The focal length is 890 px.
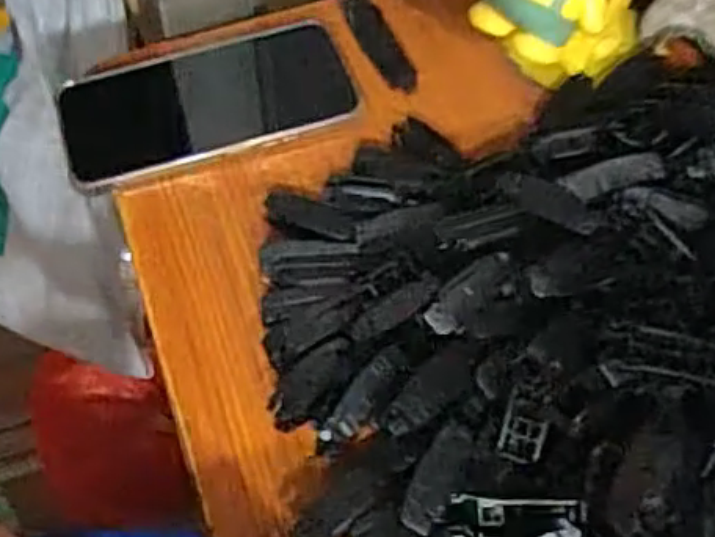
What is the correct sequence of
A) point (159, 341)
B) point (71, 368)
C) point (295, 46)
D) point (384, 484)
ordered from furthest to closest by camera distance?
point (71, 368), point (295, 46), point (159, 341), point (384, 484)

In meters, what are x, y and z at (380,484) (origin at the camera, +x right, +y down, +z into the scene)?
(0.008, 0.088, 0.377)

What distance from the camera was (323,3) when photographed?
21.28 inches

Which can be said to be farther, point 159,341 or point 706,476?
point 159,341

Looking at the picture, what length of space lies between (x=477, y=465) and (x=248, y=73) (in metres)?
0.273

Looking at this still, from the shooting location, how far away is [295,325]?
42.1cm

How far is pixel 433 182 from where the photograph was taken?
46.5 centimetres

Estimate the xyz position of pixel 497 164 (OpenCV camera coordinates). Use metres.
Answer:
(0.070, -0.053, 0.461)

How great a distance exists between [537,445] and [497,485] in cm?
2.2

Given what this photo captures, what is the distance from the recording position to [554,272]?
0.396 metres

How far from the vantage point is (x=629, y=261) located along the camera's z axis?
39.7cm

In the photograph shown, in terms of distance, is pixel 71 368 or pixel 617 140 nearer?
pixel 617 140

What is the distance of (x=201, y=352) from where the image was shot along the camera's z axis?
0.430 metres

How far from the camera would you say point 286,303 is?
426 mm

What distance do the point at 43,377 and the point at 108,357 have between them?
198mm

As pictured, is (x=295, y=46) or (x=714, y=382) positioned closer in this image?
(x=714, y=382)

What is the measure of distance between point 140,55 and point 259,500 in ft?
0.873

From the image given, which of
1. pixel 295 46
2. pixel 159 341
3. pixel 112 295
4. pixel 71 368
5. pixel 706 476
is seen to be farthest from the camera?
pixel 71 368

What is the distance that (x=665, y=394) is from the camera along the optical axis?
0.347 m

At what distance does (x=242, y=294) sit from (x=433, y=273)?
0.095 m

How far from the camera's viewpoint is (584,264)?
1.304 feet

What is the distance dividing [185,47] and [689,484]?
0.353 m

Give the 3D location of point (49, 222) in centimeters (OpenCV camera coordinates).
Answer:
(-26.4, -3.9, 73.5)
